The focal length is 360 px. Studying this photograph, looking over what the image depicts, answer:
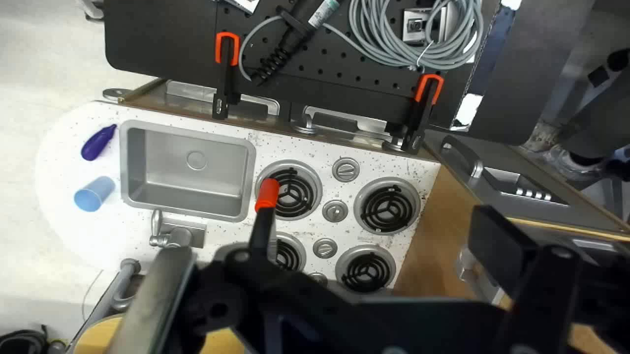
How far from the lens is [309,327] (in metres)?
0.079

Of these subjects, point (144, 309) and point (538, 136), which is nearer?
point (144, 309)

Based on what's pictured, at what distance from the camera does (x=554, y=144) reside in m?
1.014

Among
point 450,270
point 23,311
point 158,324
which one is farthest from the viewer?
point 23,311

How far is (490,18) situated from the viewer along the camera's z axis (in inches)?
17.67

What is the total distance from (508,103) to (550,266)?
17.89 inches

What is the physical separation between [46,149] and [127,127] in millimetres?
172

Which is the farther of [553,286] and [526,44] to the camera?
[526,44]

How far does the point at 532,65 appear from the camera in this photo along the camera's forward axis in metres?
0.479

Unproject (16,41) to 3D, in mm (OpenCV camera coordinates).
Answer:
(-921, -422, 1116)

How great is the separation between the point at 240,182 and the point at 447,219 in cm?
42.6

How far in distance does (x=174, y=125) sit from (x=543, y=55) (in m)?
0.592

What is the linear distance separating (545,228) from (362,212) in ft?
1.015

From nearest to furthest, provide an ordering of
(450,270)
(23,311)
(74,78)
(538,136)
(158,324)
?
(158,324), (450,270), (538,136), (74,78), (23,311)

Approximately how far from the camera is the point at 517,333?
7.4 cm

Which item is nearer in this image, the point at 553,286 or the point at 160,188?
the point at 553,286

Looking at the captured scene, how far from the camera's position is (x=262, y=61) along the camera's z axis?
1.530 ft

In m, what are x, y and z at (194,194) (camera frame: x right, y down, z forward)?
(-0.265, 0.038, 0.790)

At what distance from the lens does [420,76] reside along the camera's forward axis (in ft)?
1.544

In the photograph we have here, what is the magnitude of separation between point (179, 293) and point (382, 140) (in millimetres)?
697

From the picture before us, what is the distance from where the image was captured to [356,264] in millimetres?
788

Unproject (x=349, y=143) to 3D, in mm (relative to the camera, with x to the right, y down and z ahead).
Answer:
(66, -65, 693)

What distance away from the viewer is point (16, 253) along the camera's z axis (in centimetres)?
147.5
